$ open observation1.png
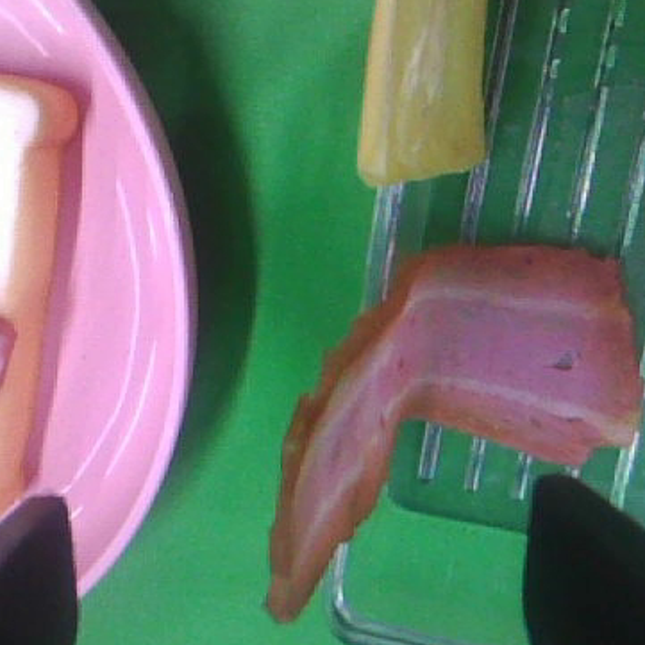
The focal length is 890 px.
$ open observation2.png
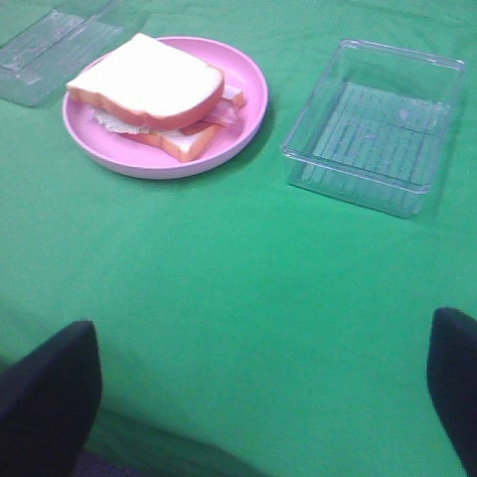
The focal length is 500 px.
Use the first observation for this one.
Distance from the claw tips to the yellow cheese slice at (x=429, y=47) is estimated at 0.086 m.
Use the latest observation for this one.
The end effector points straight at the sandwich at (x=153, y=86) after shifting 0.092 m to the left and 0.022 m up.
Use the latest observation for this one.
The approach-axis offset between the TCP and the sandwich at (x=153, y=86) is 0.395 m.
